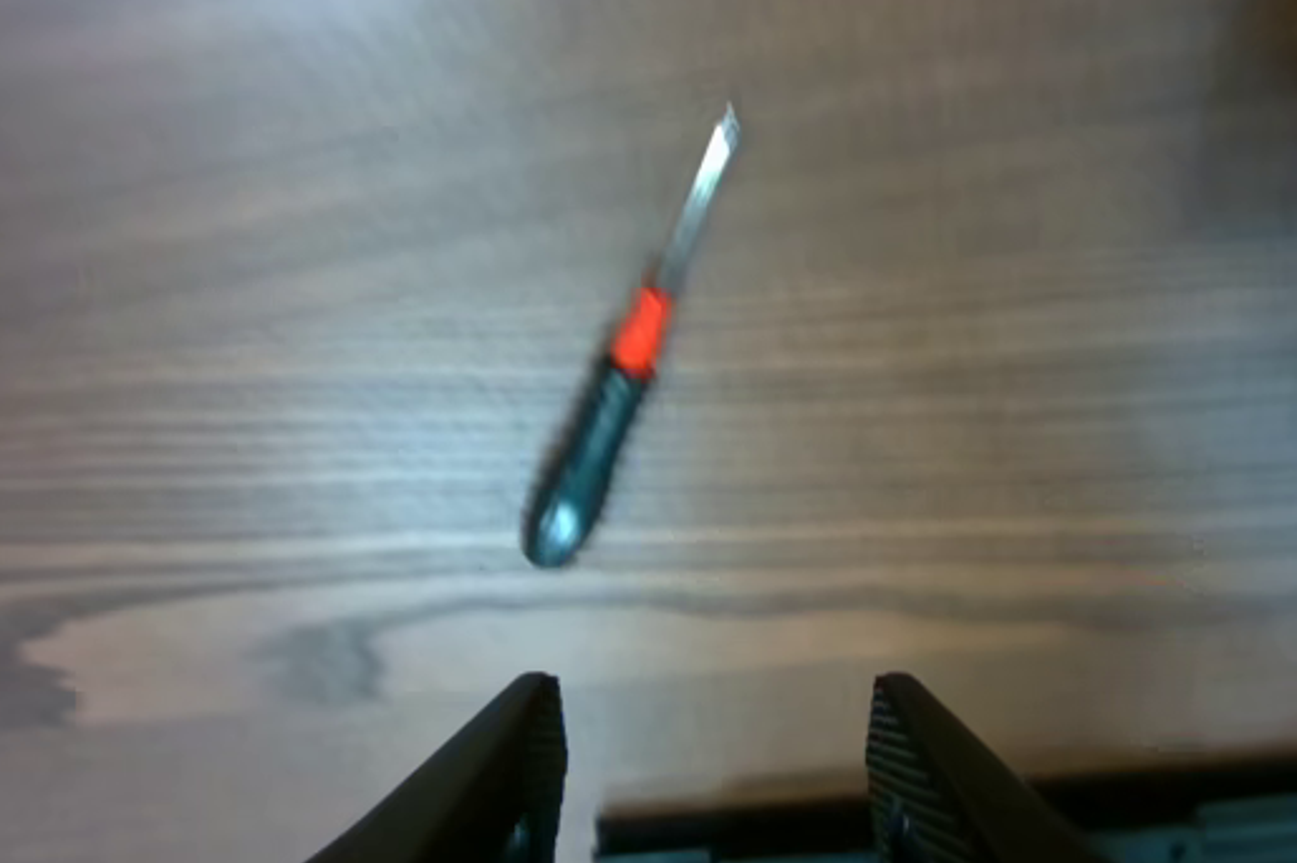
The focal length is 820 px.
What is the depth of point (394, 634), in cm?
29.7
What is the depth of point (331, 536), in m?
0.273
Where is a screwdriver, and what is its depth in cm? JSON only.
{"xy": [566, 503], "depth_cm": 24.4}
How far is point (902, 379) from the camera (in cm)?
24.7
